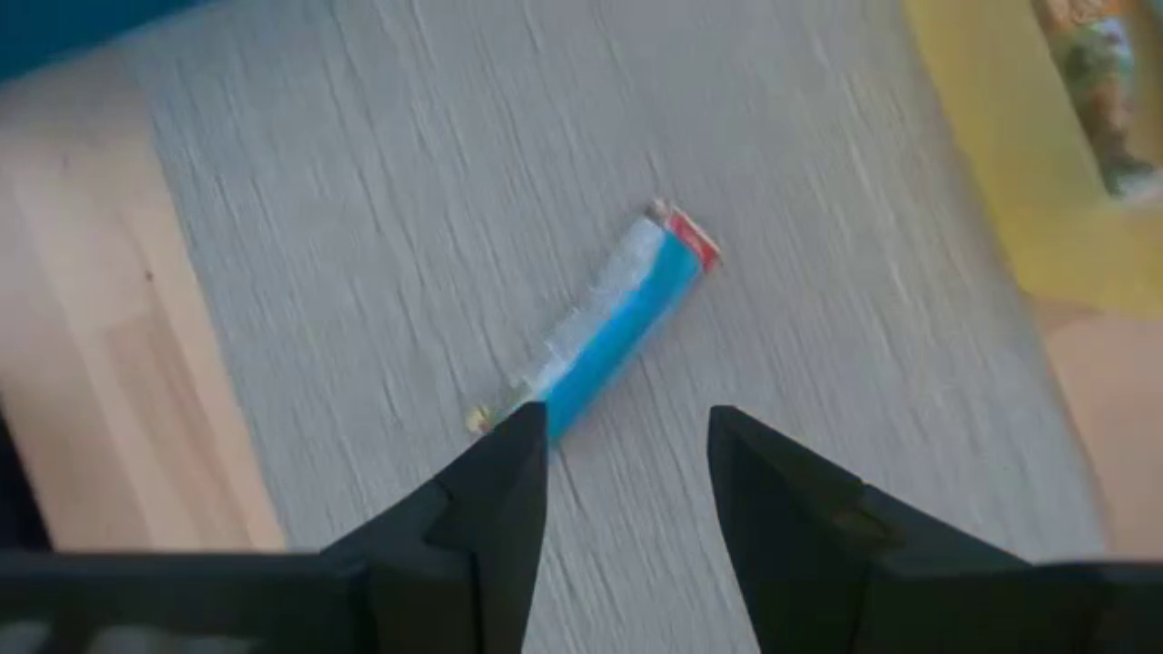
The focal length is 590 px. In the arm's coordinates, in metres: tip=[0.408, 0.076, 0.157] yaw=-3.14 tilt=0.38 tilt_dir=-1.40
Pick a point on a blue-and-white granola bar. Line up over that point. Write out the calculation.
Blue-and-white granola bar: at (604, 327)
Where the gripper would land: (628, 377)
Error right in the picture: about -0.010 m
Error up in the picture: about 0.022 m
Picture right, in the arm's axes = (cos(yaw), sin(yaw)) = (cos(-3.14), sin(-3.14)) = (-1.000, -0.002)
Picture up, in the arm's axes = (-sin(yaw), cos(yaw)) = (0.002, -1.000)
Move = error right * picture right + error up * picture up = -0.010 * (-1.000, -0.002) + 0.022 * (0.002, -1.000) = (0.010, -0.022) m
New position = tip + move = (0.408, 0.076) + (0.010, -0.022) = (0.418, 0.054) m
Distance to move = sqrt(0.010^2 + (-0.022)^2) = 0.024 m
Lined up to begin with (within 0.02 m)? 0.024 >= 0.02, so no
